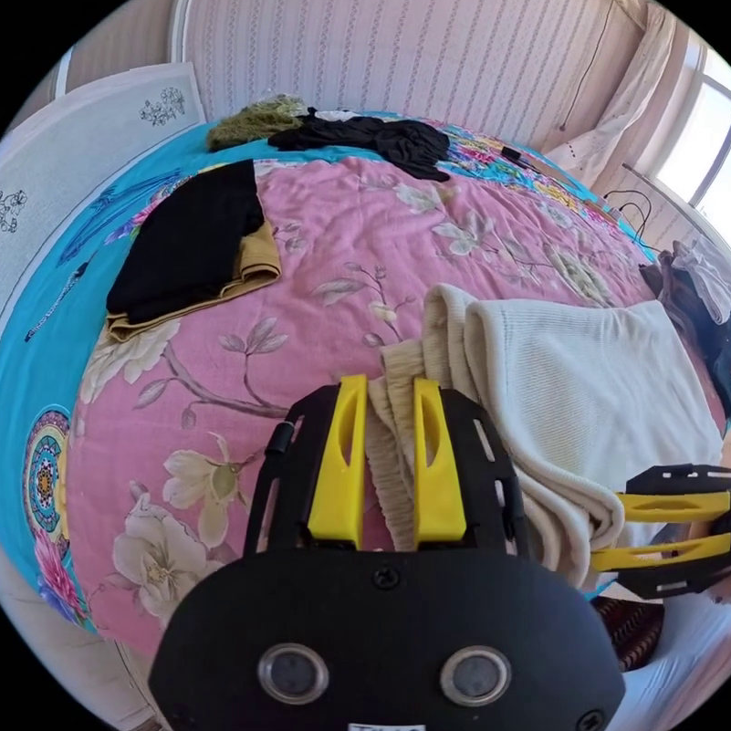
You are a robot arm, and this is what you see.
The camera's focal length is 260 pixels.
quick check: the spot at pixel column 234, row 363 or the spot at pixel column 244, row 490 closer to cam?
spot at pixel column 244, row 490

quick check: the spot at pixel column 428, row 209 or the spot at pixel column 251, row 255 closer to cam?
spot at pixel column 251, row 255

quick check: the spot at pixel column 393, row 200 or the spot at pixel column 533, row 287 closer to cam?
spot at pixel column 533, row 287

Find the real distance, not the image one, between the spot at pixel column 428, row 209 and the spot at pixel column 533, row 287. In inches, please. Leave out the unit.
7.9

